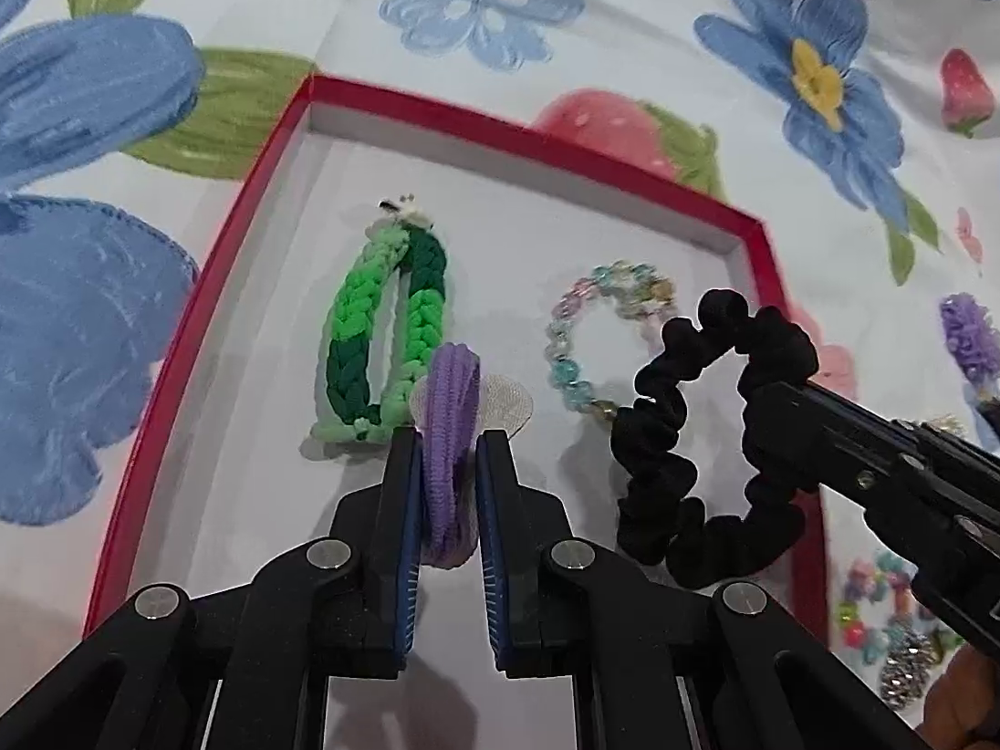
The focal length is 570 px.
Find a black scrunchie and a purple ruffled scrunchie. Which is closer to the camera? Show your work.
Black scrunchie: at (663, 525), depth ≈ 14.8 cm
Purple ruffled scrunchie: at (451, 413), depth ≈ 12.3 cm
Comparison: 12.3 < 14.8
Answer: purple ruffled scrunchie
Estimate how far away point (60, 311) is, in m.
0.137
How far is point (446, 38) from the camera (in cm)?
26.3
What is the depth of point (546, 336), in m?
0.195
